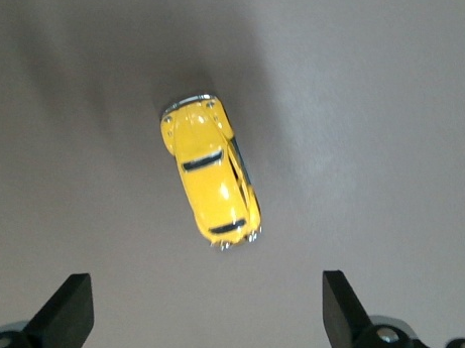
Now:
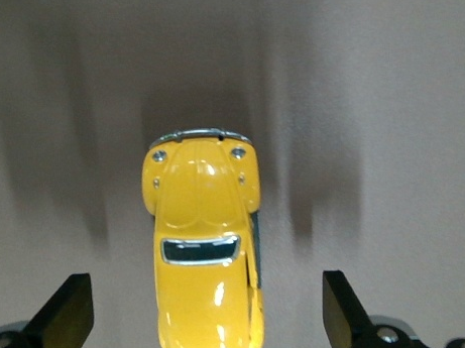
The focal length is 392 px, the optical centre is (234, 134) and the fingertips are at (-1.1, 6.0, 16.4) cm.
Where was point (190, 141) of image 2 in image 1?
[183, 107]
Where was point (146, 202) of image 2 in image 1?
[167, 145]
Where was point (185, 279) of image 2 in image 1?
[199, 178]
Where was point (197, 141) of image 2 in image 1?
[186, 106]
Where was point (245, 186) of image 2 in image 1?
[218, 121]
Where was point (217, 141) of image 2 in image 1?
[198, 103]
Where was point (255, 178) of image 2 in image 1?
[224, 115]
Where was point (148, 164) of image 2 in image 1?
[163, 125]
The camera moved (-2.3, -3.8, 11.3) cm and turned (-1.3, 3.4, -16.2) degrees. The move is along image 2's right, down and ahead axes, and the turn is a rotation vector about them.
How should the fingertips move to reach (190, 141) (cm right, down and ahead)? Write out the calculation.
Match in image 1: (183, 107)
Lens distortion: small
With the camera's turn undone = (183, 107) rotated by (1.3, -3.4, 16.2) degrees = (170, 81)
Parallax in y = 81 − 141 = -60 px
Pixels from centre = 81 − 134 = -53 px
Depth = (focal length × move down − pixels from centre × move ahead) / parallax = (392 × (-3.8) − (-53) × 11.3) / (-60) = (-1489.6 − (-598.9)) / (-60) = -890.7 / (-60) = 14.8 cm
Right of the camera = (x − centre x) × depth / focal length = (190 − 234) × 14.8 / 392 = -1.7 cm
Down from the camera = (y − centre y) × depth / focal length = (141 − 134) × 14.8 / 392 = 0.3 cm
Offset = (right, down, depth) − fingertips = (-1.7, 0.3, 14.8) − (-1.1, 6.0, 16.4) = (-0.6, -5.7, -1.6) cm
Would the fingertips close on that exact spot? no
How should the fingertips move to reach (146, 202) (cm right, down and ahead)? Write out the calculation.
Match in image 1: (167, 145)
Lens distortion: small
With the camera's turn undone = (167, 145) rotated by (1.3, -3.4, 16.2) degrees = (144, 114)
Parallax in y = 114 − 202 = -88 px
Pixels from centre = 114 − 134 = -20 px
Depth = (focal length × move down − pixels from centre × move ahead) / parallax = (392 × (-3.8) − (-20) × 11.3) / (-88) = (-1489.6 − (-226)) / (-88) = -1263.6 / (-88) = 14.4 cm
Right of the camera = (x − centre x) × depth / focal length = (146 − 234) × 14.4 / 392 = -3.2 cm
Down from the camera = (y − centre y) × depth / focal length = (202 − 134) × 14.4 / 392 = 2.5 cm
Offset = (right, down, depth) − fingertips = (-3.2, 2.5, 14.4) − (-1.1, 6.0, 16.4) = (-2.1, -3.5, -2.0) cm
Would the fingertips close on that exact spot? no
